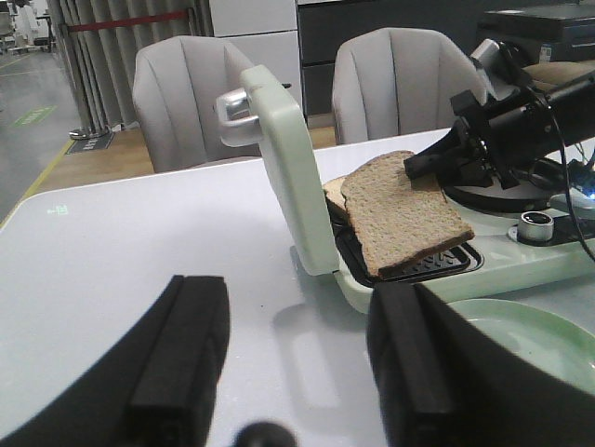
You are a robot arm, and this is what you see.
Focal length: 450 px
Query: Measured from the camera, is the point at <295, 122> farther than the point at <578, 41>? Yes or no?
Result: No
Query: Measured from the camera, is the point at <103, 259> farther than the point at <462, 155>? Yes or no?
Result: Yes
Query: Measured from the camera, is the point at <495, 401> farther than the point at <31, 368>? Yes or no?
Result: No
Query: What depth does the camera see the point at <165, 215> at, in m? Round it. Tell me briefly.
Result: It's roughly 0.75 m from the lens.
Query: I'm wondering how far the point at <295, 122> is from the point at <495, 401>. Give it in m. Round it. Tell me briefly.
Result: It comes to 0.30 m.
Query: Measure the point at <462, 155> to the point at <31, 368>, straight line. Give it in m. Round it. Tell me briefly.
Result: I'd say 0.48 m.
